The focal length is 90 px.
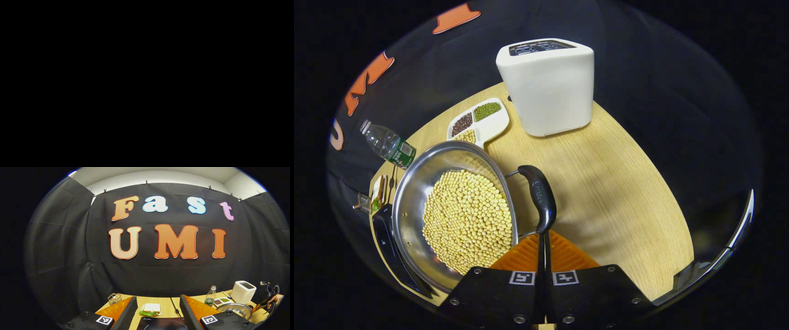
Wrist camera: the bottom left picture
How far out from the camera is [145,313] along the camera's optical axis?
376mm

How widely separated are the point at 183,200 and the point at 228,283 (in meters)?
1.017

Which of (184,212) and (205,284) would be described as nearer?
(205,284)

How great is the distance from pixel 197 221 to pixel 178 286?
0.638 metres

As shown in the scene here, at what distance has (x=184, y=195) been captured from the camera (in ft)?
2.322

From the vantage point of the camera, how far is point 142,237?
71.1cm

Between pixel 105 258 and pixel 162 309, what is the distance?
67.0cm

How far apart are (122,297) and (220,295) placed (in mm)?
802

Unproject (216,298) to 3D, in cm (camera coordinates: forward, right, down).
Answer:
(41.5, 53.3, 42.7)

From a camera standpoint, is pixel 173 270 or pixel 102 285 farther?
pixel 102 285

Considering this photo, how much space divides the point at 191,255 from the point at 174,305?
43.8 centimetres

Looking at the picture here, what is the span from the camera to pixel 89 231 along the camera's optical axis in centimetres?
80.6

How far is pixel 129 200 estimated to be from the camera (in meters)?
0.833

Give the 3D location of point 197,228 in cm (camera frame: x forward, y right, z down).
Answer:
(62.1, 41.3, -19.4)

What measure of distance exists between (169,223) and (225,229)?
544 millimetres

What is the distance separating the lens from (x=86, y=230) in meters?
0.793

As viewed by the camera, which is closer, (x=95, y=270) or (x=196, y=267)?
(x=196, y=267)

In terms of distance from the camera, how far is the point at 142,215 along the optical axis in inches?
29.47

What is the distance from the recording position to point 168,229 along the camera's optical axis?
2.208 feet

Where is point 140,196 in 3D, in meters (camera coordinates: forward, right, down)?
(0.814, -0.071, -0.631)

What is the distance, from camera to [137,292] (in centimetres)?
69.7
